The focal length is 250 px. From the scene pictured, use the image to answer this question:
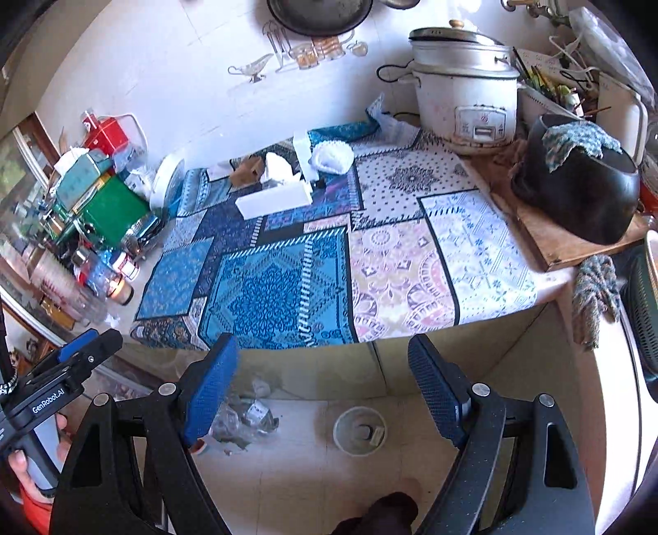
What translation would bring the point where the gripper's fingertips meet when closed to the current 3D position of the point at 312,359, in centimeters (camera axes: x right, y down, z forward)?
(-2.0, 14.3, 36.8)

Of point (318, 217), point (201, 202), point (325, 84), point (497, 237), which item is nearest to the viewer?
point (497, 237)

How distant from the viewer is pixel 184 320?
1.334ft

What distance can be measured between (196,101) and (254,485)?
143.5 centimetres

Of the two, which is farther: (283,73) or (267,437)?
(267,437)

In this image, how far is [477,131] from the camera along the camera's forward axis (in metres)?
0.37

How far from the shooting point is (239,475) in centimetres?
81.5

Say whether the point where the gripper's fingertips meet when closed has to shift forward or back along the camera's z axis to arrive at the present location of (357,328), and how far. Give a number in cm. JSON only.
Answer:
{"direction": "forward", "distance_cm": 18.4}

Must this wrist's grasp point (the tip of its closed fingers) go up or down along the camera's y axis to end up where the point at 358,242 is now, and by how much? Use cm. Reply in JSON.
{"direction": "up", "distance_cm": 8.3}

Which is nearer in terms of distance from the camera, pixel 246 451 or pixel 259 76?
pixel 259 76

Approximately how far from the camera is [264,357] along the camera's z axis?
508 mm

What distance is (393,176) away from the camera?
0.47 m

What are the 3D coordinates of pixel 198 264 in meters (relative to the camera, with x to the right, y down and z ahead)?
(-0.261, -0.016, 0.493)

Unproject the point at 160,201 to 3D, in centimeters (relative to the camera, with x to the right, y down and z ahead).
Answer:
(-47.6, -20.7, 61.6)

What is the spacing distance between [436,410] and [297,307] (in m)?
0.29

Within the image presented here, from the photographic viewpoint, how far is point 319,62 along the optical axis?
48.2 centimetres

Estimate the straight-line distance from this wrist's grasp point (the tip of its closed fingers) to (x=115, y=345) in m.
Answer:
0.17

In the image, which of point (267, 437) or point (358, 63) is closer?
point (358, 63)

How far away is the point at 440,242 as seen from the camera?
0.34 meters

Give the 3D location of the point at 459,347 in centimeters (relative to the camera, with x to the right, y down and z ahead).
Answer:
(26.7, 14.6, 42.4)

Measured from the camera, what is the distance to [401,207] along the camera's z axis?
41.0cm

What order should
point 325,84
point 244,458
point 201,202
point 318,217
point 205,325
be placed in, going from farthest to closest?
point 244,458, point 201,202, point 325,84, point 318,217, point 205,325

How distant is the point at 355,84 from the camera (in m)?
0.53

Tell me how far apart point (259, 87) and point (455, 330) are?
0.72 meters

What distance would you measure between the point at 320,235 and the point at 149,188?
564 mm

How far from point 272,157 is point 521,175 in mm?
491

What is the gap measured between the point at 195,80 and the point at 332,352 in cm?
78.5
